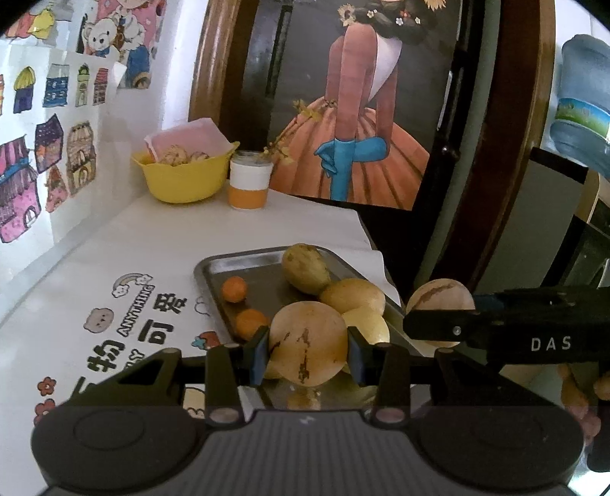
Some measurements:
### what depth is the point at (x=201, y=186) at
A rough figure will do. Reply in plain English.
Relative to the camera, the point at (x=201, y=186) sits at a depth of 48 centimeters.

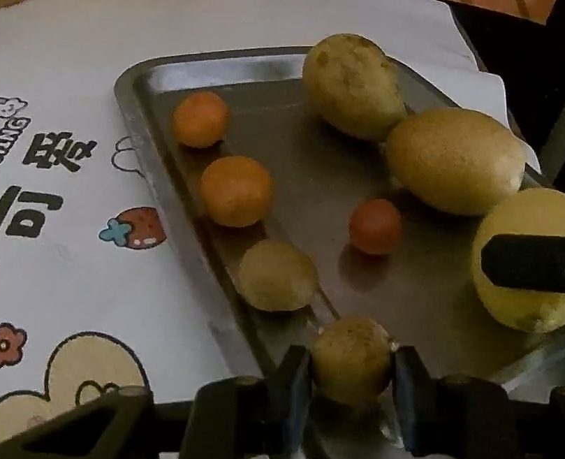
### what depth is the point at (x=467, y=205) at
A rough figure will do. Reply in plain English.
Relative to the camera, the point at (x=467, y=205) sits at a depth of 23 centimeters.

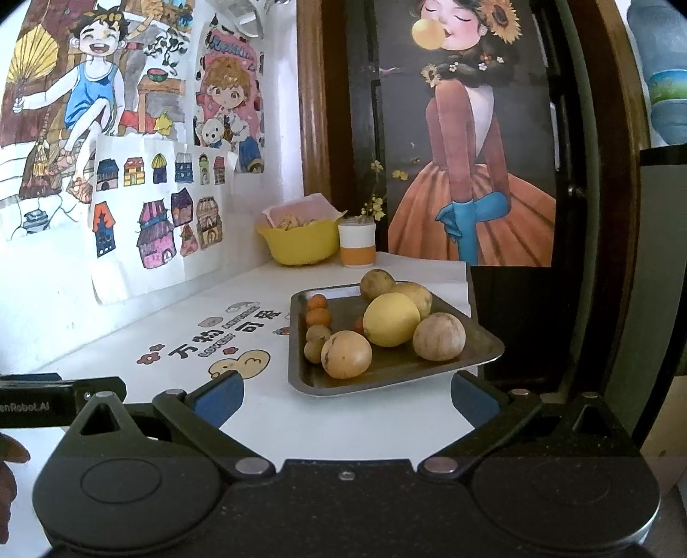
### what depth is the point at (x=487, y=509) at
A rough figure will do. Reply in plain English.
Relative to the camera, the point at (x=487, y=509) sits at a depth of 4 centimeters.

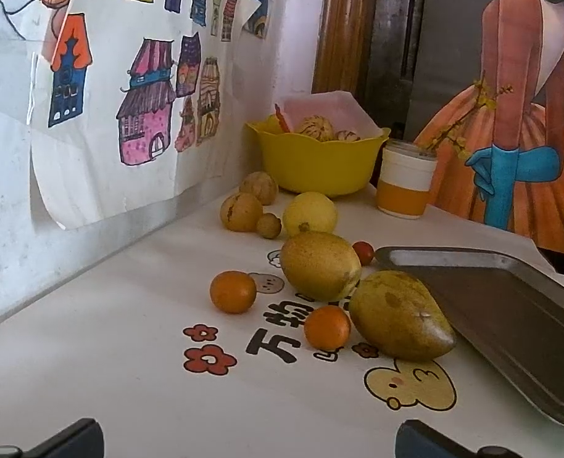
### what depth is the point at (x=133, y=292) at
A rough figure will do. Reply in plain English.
Relative to the camera, the point at (x=133, y=292) sits at a depth of 32 centimeters.

